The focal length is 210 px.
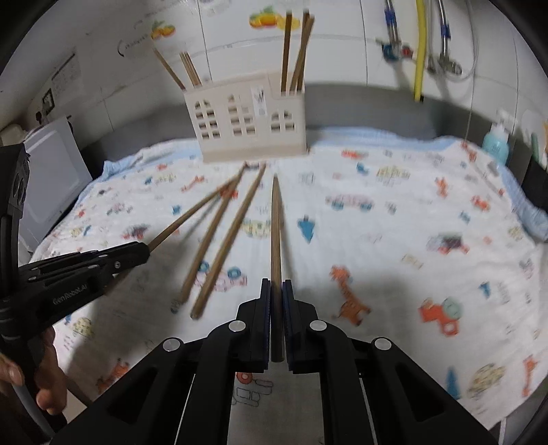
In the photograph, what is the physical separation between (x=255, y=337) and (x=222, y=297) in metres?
0.096

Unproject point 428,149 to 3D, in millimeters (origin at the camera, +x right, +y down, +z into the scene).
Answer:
(330, -178, 332)

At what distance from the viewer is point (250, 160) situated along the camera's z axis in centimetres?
33.7

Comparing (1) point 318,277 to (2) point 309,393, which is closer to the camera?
(2) point 309,393

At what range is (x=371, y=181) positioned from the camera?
25.5 cm

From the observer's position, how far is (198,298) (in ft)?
0.530

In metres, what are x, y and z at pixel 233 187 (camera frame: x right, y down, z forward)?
(-0.055, -0.062, 0.279)

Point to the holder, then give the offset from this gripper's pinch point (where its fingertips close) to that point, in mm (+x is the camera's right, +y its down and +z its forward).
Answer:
[245,119], offset (-45, -213, 163)

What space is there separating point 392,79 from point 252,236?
0.450 meters

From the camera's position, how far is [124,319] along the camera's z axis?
151 mm

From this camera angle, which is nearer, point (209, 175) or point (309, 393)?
point (309, 393)

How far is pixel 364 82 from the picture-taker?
1.094 ft

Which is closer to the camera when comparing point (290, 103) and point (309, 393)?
point (309, 393)

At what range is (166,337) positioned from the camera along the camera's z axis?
14.0 cm

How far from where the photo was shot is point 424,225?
0.189m

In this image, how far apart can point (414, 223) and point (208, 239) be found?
22.2 centimetres

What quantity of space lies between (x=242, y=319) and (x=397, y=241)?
16.7cm

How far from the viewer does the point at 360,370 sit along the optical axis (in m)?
0.063
